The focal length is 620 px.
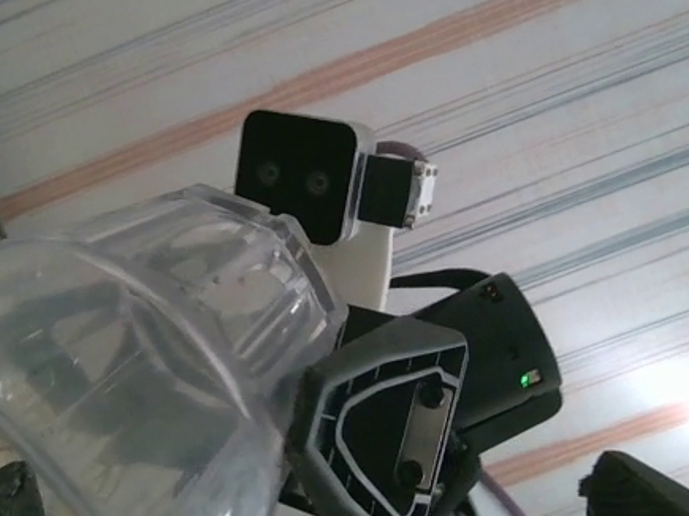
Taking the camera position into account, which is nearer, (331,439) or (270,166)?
(331,439)

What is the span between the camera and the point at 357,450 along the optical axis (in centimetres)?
16.5

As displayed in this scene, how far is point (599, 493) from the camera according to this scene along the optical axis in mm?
92

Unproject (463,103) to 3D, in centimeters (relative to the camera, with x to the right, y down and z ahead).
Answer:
(13.5, -17.6, 72.1)

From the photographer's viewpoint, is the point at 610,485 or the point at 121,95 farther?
the point at 121,95

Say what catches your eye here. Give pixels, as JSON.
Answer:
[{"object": "clear tumbler", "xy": [103, 374]}]

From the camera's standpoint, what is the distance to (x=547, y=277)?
0.755 metres

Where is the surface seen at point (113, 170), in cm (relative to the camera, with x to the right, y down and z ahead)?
(-26.8, -10.2, 70.2)

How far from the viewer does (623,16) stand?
2.365 ft

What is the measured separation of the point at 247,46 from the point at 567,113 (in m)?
0.374

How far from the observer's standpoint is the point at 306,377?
0.376ft

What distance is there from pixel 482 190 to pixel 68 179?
48.2cm

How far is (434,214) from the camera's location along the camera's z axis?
2.415 feet

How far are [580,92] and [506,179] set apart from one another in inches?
5.06

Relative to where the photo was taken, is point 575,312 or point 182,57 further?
point 575,312

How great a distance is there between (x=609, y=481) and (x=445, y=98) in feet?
2.195

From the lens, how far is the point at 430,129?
2.371ft

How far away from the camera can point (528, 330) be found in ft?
0.859
